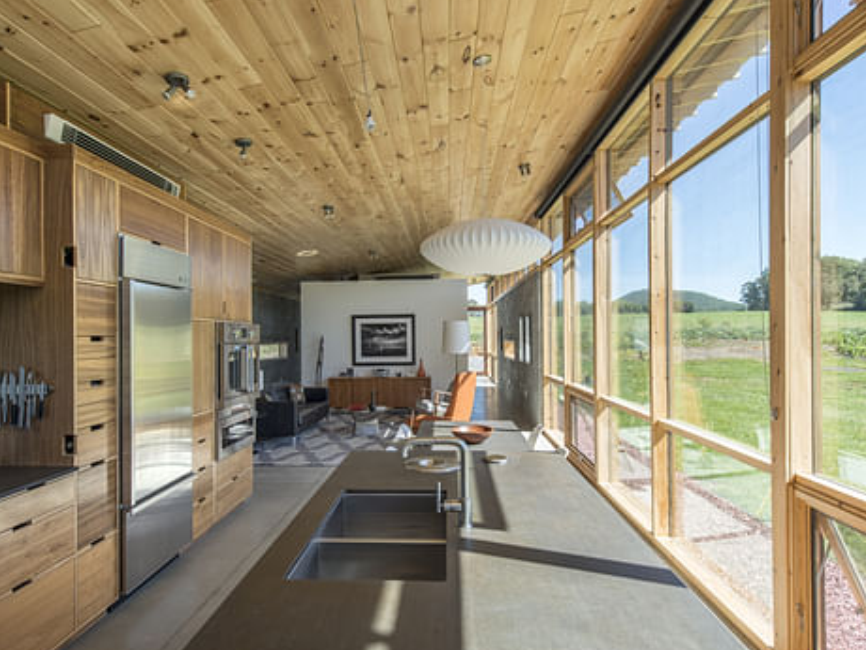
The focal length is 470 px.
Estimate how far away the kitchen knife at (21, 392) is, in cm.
217.6
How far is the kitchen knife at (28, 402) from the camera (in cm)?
218.0
